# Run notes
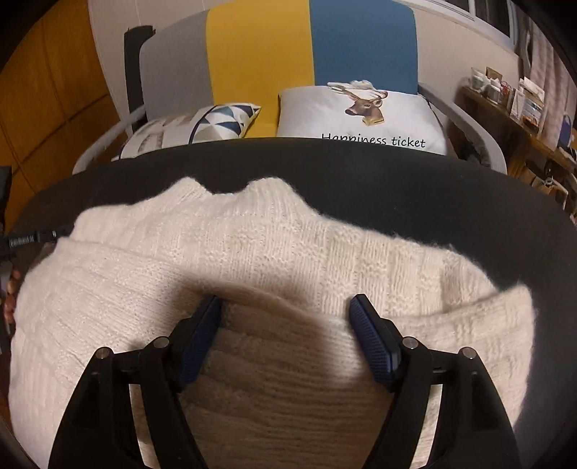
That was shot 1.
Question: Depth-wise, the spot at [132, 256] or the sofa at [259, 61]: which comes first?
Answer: The spot at [132, 256] sits closer.

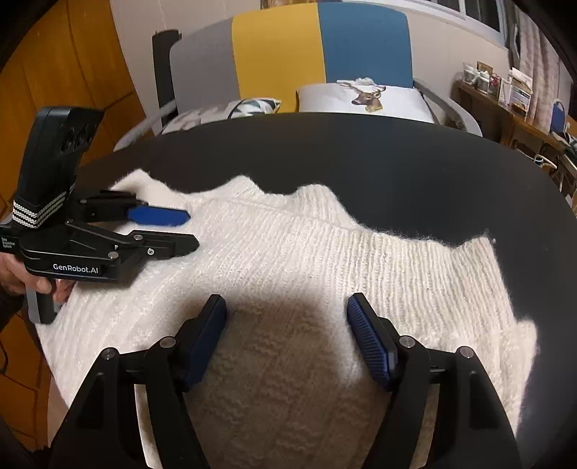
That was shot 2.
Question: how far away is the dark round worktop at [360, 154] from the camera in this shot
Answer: About 10.0 inches from the camera.

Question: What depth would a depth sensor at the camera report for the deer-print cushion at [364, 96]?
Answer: Roughly 23.4 inches from the viewpoint.

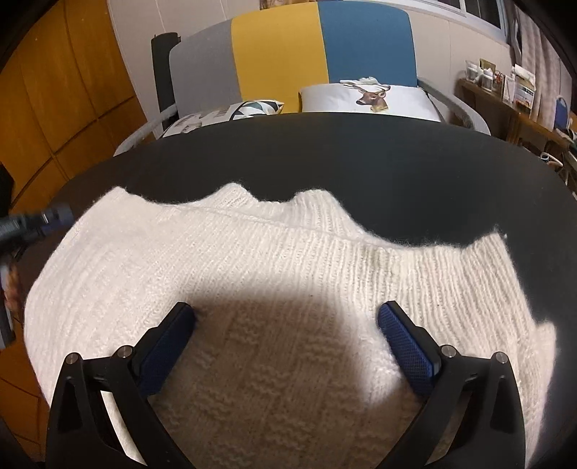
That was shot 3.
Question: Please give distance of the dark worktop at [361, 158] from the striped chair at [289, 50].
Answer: They're about 31.0 inches apart.

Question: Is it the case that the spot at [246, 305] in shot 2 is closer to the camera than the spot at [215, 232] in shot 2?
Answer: Yes.

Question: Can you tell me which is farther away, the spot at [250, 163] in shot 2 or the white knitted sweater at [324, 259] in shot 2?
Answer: The spot at [250, 163] in shot 2, by depth.

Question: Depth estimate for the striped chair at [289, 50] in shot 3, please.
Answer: Approximately 25.4 inches.

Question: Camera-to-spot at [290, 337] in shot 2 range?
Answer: The depth is 4.1 inches.

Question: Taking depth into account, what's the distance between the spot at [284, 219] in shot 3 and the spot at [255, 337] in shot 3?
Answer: Best guess: 3.3 inches.

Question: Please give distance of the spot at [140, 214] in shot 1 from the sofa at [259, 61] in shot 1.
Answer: About 28.3 inches apart.

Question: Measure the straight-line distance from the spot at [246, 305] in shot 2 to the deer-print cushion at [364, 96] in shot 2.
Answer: I get 30.1 inches.

